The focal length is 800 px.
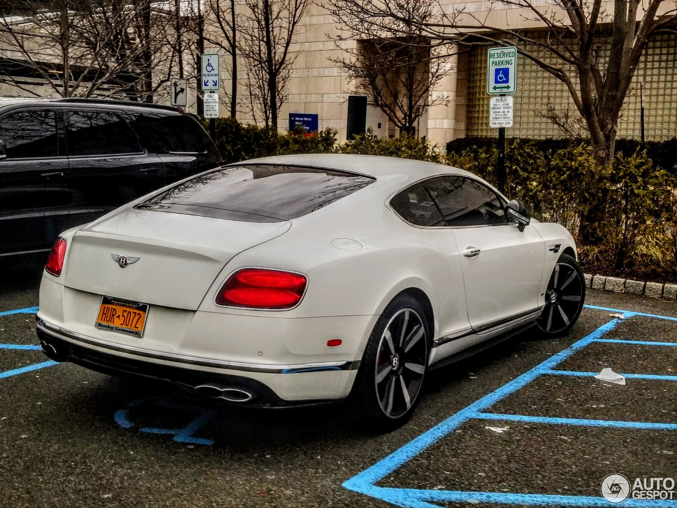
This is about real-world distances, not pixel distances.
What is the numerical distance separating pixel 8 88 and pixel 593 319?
29142 mm

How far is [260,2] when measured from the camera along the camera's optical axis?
31.4 m

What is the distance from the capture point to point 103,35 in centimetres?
1606

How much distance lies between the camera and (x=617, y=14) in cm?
1120

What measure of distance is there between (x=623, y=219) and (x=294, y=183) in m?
6.12

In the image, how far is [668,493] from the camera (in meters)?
3.74

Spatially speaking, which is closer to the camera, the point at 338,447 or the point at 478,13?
the point at 338,447

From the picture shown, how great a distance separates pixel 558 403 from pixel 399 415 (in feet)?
3.96

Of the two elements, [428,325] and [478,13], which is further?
[478,13]

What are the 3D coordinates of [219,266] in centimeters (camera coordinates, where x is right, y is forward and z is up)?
(-57, 387, -6)

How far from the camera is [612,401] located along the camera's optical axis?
5114 mm

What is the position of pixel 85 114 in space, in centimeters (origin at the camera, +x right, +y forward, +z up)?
(-264, 837, 146)

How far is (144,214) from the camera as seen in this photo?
4.54 m

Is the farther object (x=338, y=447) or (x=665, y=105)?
(x=665, y=105)

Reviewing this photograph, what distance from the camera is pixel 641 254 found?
949 centimetres

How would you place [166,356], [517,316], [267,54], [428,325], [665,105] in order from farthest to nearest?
[665,105]
[267,54]
[517,316]
[428,325]
[166,356]

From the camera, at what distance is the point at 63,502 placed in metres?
3.42

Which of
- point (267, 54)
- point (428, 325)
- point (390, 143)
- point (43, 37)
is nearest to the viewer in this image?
point (428, 325)

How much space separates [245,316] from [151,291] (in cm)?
52

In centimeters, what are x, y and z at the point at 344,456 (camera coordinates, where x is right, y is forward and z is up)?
(3, 407, -103)

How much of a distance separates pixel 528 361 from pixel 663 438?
1.67 meters

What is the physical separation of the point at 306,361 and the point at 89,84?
53.9 feet

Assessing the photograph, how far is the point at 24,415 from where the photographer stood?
4507 millimetres
